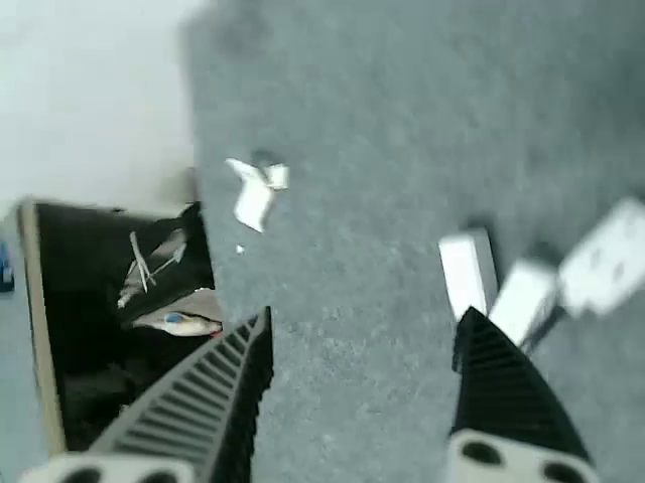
Q1. Pixel 29,455 and pixel 471,33: which one is nearer to the camera?
A1. pixel 471,33

Q2. If I'm looking through this camera, how far away is pixel 24,375? Spell it out.
A2. eighty-three centimetres

Q3. pixel 294,153 further than 90 centimetres from cam
A3. no

Q4. What distance separates pixel 512,461 from the camera? Spell it out.
A4. seven centimetres

